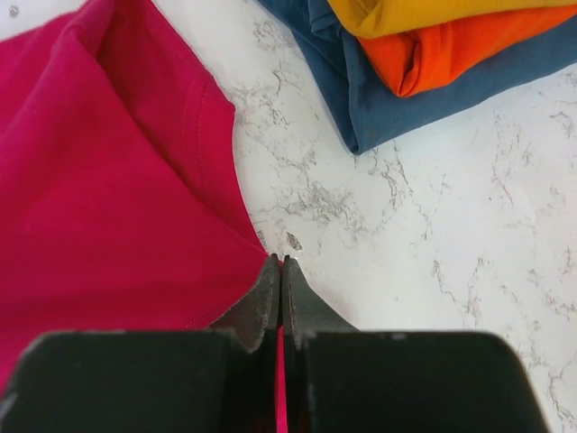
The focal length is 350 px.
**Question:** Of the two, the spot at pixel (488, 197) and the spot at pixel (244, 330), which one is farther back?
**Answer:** spot at pixel (488, 197)

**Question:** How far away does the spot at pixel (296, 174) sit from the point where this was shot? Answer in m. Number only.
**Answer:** 0.206

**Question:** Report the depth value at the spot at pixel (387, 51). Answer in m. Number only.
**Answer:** 0.172

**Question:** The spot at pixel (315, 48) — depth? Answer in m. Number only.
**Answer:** 0.203

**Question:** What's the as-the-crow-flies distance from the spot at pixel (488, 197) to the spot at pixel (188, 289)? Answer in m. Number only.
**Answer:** 0.193

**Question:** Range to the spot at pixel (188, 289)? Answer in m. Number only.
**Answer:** 0.181

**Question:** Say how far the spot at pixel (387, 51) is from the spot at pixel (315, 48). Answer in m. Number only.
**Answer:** 0.048

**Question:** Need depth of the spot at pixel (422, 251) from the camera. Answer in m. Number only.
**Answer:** 0.217

